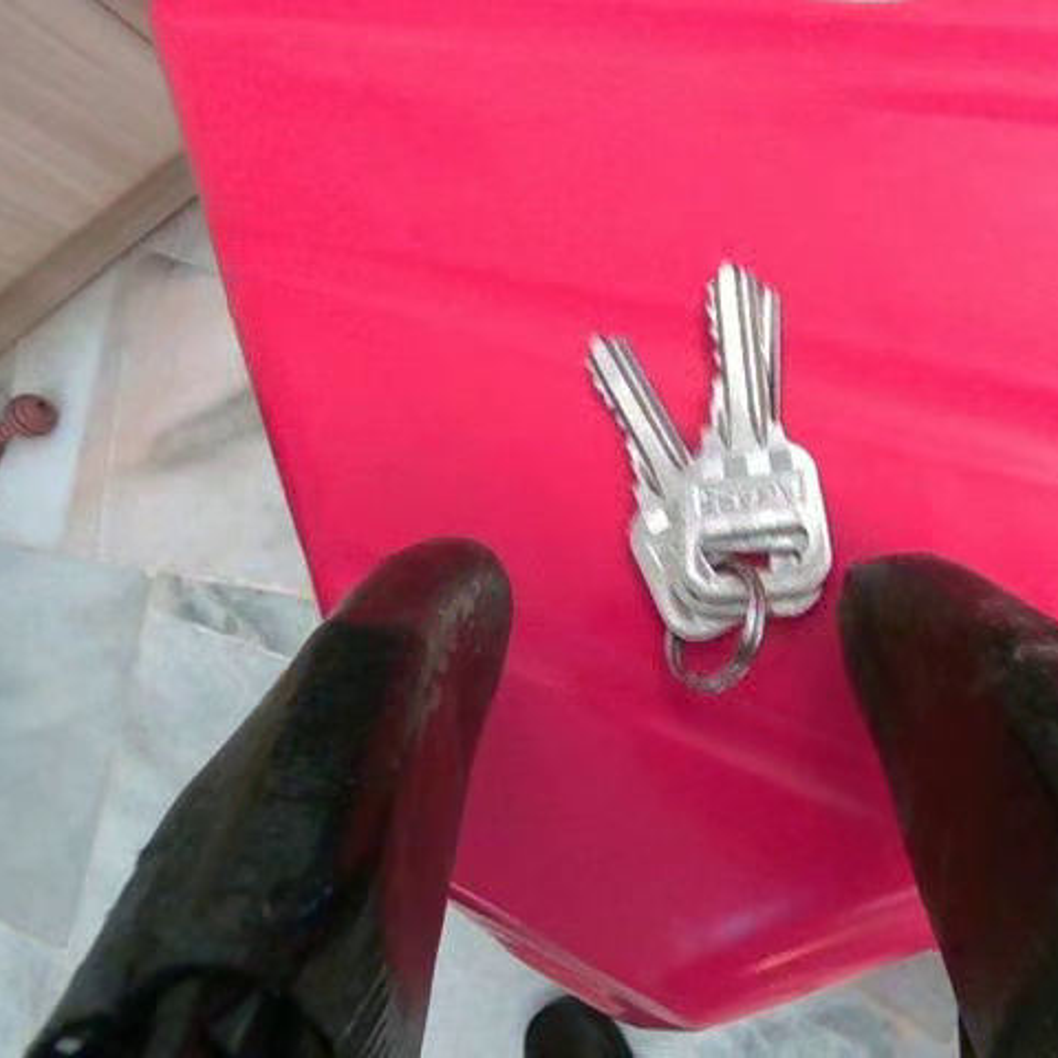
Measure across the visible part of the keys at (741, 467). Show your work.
Real size ≈ 2.4 cm
Edge pixels: (636, 493), (808, 452)
Size in the image = √((808 − 636)² + (493 − 452)²) = 177 px
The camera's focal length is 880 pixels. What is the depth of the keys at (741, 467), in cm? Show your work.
Distance = focal length × real size / size in the image = 880 × 2.4 / 177 = 11.9 cm
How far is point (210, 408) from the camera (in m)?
0.767
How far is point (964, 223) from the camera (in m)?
0.125
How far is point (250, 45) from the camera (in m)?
0.175
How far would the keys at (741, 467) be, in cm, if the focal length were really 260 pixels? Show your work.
Distance = focal length × real size / size in the image = 260 × 2.4 / 177 = 3.5 cm
